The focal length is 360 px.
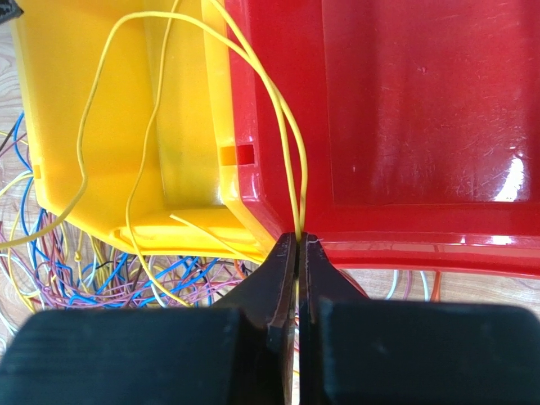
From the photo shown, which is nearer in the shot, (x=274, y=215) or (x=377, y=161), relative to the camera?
(x=274, y=215)

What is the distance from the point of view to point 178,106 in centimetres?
23.9

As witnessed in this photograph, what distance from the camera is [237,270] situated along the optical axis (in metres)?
0.23

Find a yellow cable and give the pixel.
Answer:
[302,186]

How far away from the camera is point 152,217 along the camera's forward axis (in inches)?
8.85

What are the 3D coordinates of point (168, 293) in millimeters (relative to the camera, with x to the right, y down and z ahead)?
(-69, 62, 255)

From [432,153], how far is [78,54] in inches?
7.56

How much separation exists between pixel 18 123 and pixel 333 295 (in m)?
0.35

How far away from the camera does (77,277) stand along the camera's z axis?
0.32 m

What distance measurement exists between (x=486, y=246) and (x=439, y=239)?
1.6cm

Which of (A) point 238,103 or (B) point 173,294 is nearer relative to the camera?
(A) point 238,103

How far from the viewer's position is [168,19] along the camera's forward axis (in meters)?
0.23

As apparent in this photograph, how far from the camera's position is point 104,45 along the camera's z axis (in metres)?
0.21

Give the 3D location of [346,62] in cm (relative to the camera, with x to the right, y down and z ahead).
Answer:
(4.0, -7.2, 18.4)

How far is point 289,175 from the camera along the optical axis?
0.14 metres

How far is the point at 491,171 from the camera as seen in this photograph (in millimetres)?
160

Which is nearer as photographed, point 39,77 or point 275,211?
point 275,211

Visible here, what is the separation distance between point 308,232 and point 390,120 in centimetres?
7.7
